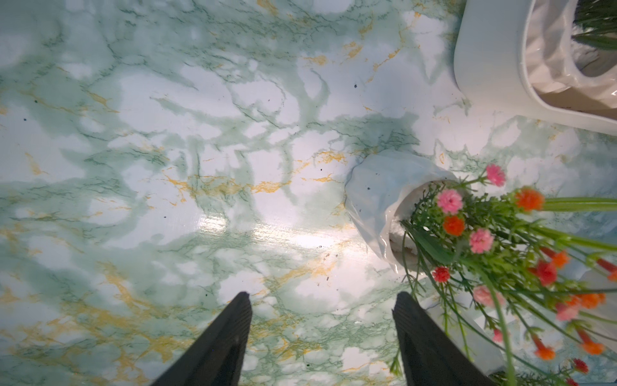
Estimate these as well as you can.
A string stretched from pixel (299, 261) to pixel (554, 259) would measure 19.9 cm.
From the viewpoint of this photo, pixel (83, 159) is 17.3 cm away.
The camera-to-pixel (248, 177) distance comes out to 20.5 cm.
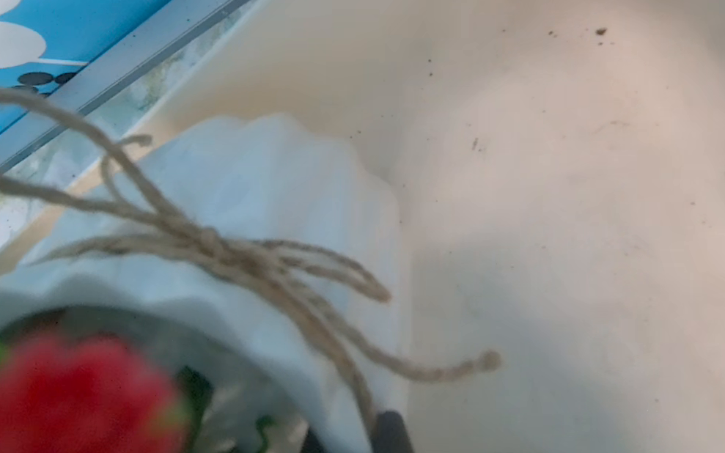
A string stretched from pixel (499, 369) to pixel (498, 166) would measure 6.8 cm.
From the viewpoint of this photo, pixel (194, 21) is 25.0 cm away.
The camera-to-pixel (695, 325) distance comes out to 15.8 cm.
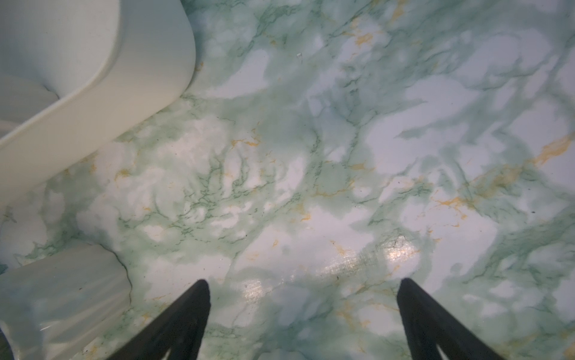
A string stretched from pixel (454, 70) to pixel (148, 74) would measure 22.2 cm.
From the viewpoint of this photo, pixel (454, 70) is 15.4 cm away.
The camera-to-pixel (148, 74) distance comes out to 13.6 cm.
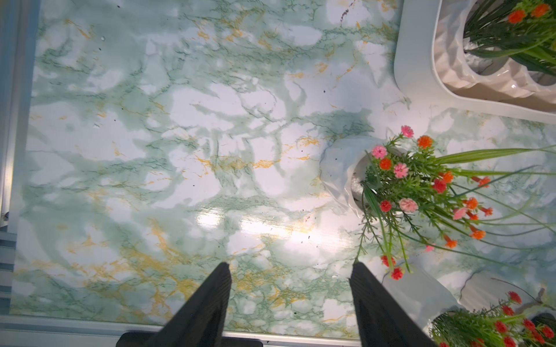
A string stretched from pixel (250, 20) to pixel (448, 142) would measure 33.7 cm.
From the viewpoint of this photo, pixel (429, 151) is 14.4 cm away.
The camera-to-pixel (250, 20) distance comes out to 23.5 cm.
